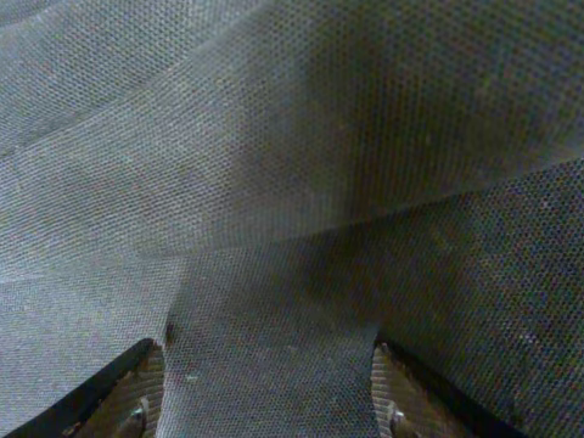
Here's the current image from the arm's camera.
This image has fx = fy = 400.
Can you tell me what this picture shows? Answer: It is a close-up of dark grey, finely textured cloth with folds or overlapping layers, with the tips of two dark gripper fingers at the bottom edge.
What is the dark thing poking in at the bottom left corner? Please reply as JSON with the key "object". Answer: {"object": "gripper finger"}
Could you check if the fabric at column 270, row 219 is closer to the camera than 0.2 m? Write 1 for yes and 0 for no. Answer: 1
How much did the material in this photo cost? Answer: I can't tell its price from the photo.
